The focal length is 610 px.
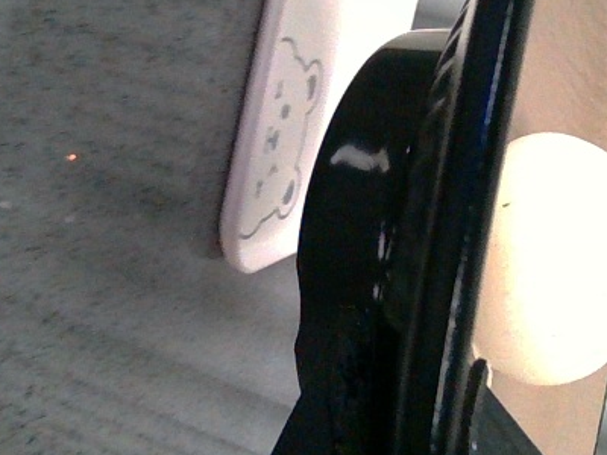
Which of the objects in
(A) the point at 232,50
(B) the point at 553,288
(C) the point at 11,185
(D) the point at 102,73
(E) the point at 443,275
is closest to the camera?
(E) the point at 443,275

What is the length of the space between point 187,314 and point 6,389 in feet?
0.353

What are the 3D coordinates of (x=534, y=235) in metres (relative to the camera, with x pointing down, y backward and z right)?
(0.002, -0.137, 0.053)

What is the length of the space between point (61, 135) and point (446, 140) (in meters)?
0.159

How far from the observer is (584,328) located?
13.8cm

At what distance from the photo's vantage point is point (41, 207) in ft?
0.636

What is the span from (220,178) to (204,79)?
5.3 cm

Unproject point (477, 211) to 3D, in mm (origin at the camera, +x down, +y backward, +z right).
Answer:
(-2, -65, 19)

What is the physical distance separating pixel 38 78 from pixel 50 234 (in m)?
0.053

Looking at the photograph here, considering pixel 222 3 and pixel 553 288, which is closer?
pixel 553 288

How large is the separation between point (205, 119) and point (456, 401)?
0.718 feet

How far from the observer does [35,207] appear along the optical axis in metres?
0.192

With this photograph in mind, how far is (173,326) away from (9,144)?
0.140m

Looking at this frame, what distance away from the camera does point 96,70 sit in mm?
200

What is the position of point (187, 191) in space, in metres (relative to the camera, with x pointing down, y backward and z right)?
(-0.016, -0.271, -0.052)

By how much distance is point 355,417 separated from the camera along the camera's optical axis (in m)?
0.073

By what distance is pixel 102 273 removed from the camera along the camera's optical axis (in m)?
0.234

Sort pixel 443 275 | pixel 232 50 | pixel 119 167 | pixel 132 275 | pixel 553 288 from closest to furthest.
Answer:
pixel 443 275, pixel 553 288, pixel 119 167, pixel 132 275, pixel 232 50

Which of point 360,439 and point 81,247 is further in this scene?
point 81,247

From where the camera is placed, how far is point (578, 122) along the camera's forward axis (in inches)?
7.93

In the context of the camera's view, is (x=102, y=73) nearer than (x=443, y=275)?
No

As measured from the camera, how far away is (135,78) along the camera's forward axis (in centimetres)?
22.0

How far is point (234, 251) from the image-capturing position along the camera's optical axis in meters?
0.284
